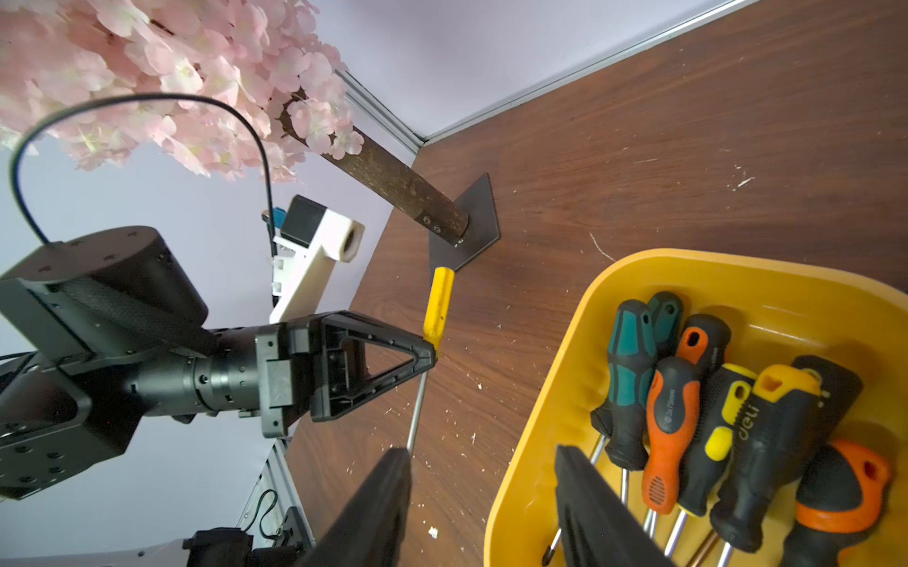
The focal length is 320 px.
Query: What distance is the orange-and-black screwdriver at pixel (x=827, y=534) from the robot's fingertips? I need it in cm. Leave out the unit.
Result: 18.3
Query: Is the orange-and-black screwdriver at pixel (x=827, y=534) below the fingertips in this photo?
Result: yes
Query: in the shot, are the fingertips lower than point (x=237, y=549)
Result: no
